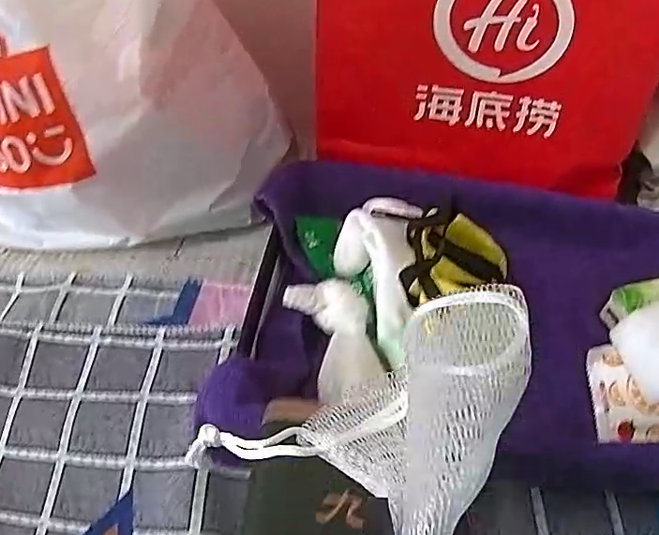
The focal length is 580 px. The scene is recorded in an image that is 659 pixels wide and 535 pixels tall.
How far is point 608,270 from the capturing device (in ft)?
1.229

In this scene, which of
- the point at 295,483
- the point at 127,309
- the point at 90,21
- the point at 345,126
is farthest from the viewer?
the point at 345,126

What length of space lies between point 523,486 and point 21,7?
0.356 metres

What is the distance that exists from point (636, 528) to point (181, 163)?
1.080ft

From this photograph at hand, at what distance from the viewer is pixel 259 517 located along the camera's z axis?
0.651 ft

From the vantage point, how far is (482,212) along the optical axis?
15.55 inches

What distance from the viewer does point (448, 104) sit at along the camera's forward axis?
0.365m

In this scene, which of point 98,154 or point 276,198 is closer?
point 98,154

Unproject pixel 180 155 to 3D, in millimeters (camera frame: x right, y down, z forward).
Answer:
(-89, -69, 333)

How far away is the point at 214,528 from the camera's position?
0.813ft

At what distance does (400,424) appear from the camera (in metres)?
0.130

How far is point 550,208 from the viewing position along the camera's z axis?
0.388 meters

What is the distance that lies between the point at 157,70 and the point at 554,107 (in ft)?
0.806

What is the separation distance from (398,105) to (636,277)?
0.205m

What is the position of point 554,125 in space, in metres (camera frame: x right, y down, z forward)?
(0.147, -0.101, 0.362)

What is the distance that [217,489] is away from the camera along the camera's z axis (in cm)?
26.4

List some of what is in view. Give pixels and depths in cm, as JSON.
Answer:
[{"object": "red paper bag", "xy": [497, 29], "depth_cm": 32.3}, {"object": "white plastic bag", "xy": [75, 47], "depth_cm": 25.8}, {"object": "purple towel", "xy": [608, 253], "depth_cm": 38.4}, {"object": "pouch", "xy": [448, 430], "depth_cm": 12.2}]

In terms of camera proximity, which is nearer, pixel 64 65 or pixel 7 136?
pixel 64 65
